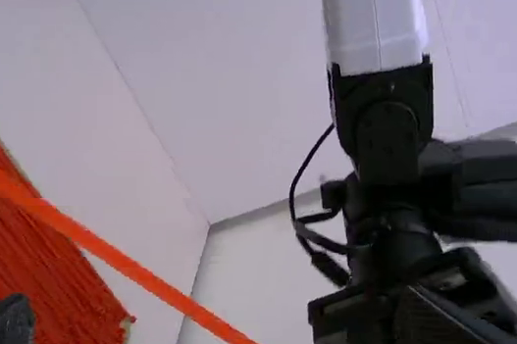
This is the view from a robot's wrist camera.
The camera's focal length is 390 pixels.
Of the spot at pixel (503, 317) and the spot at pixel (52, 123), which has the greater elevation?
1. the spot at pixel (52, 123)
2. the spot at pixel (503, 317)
2
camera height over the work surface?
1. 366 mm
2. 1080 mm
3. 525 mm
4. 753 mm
1
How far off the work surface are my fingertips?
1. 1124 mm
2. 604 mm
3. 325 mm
3
